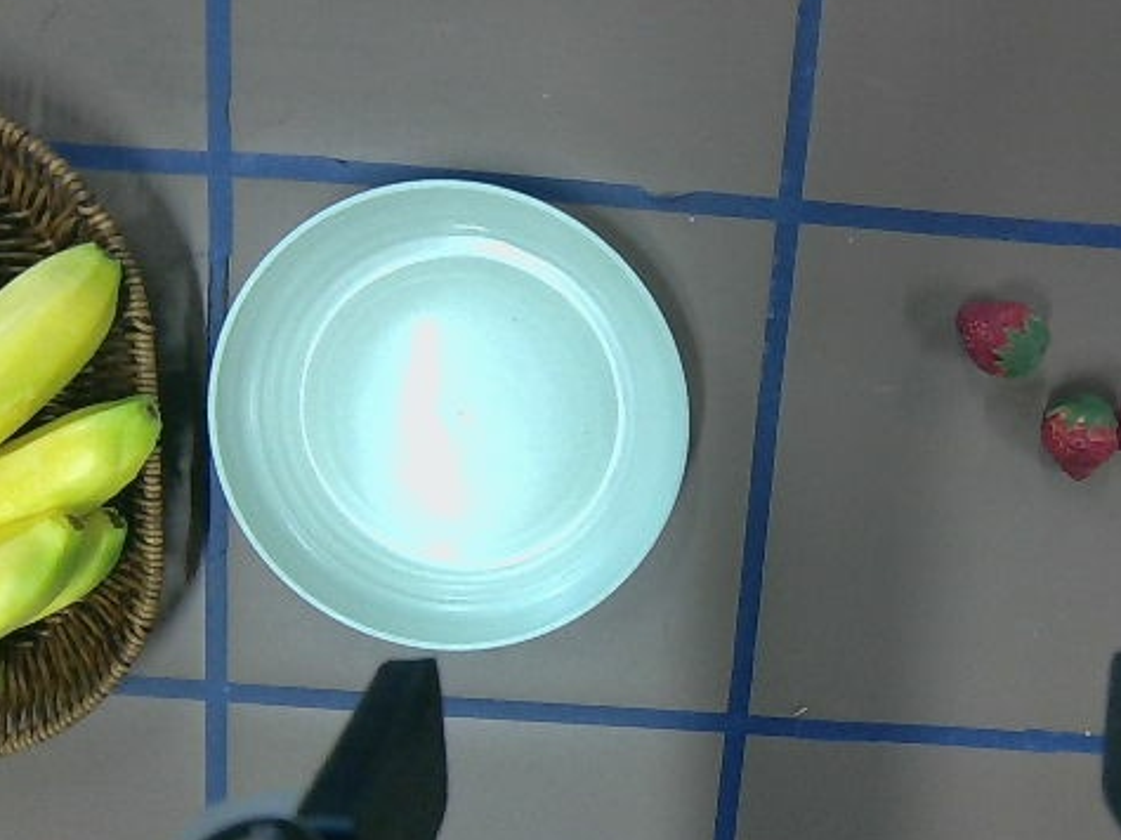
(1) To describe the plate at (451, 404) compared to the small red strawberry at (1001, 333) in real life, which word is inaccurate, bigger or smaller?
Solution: smaller
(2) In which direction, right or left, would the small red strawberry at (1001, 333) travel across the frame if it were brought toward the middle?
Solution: left
